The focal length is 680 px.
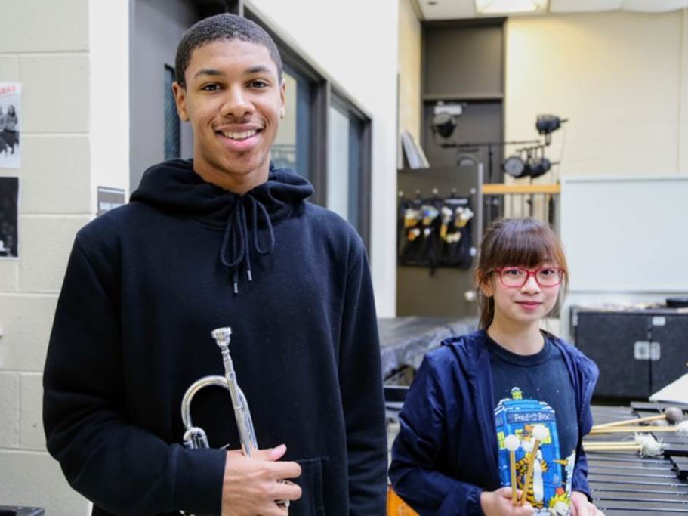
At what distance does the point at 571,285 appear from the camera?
19.2 feet

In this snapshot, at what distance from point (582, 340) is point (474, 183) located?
1.61m

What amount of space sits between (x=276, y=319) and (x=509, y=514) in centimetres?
63

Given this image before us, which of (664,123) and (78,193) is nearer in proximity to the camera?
(78,193)

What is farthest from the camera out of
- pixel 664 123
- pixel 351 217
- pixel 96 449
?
pixel 664 123

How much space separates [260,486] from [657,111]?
29.5 feet

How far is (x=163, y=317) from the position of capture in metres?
0.94

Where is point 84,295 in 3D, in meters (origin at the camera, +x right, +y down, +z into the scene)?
(-0.35, 0.05, 0.92)

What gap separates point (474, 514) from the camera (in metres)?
1.33

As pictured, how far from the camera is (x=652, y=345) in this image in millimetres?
5263

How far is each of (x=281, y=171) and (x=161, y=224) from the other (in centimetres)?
22

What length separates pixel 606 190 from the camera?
5.73 meters

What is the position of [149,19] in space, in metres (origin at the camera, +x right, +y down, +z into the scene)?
(-0.59, -0.73, 2.08)

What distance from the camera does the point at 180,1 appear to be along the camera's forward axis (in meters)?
2.34

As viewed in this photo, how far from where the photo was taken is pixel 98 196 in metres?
1.62

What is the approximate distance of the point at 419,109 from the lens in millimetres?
9005

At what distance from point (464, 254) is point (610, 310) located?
1284mm

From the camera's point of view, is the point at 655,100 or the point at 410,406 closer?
the point at 410,406

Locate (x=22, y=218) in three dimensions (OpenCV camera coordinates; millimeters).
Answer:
(-759, -93, 1615)

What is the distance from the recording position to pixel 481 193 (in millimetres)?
5914

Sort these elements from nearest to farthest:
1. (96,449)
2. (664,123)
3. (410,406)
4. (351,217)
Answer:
1. (96,449)
2. (410,406)
3. (351,217)
4. (664,123)

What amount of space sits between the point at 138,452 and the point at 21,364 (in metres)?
0.89

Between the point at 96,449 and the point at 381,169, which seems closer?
the point at 96,449
